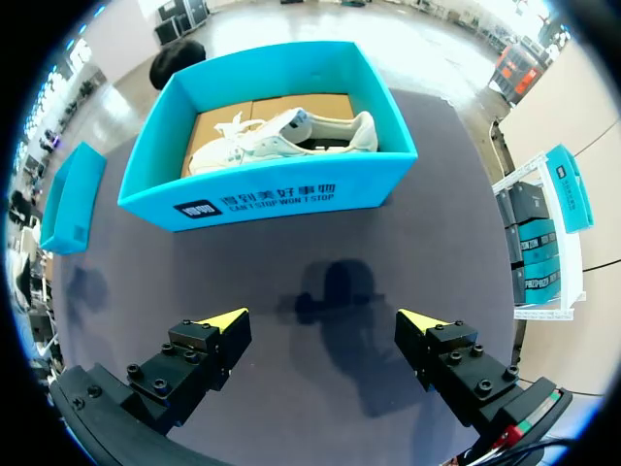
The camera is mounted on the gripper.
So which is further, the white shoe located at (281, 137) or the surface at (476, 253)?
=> the surface at (476, 253)
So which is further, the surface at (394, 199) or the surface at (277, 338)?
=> the surface at (394, 199)
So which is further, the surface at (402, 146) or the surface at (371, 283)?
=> the surface at (371, 283)
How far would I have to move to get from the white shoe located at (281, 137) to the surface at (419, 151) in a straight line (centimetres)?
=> 29.0 centimetres
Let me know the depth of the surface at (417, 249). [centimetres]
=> 30.9 centimetres
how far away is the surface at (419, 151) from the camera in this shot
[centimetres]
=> 35.3 centimetres
